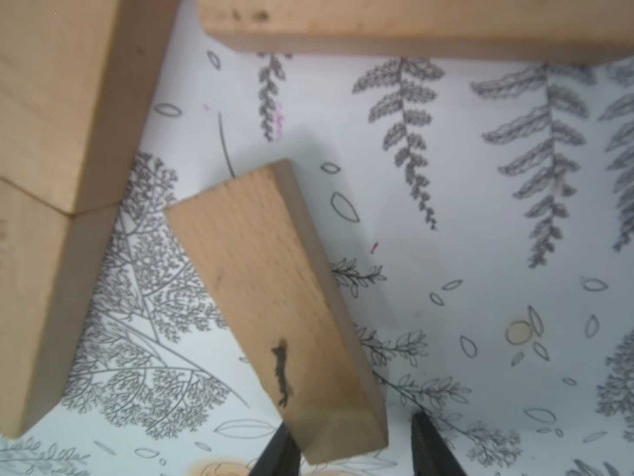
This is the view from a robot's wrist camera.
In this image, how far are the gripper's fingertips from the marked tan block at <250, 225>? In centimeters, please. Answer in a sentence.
Measured at the fingertips, my distance to the marked tan block at <250, 225> is 7.1 centimeters.
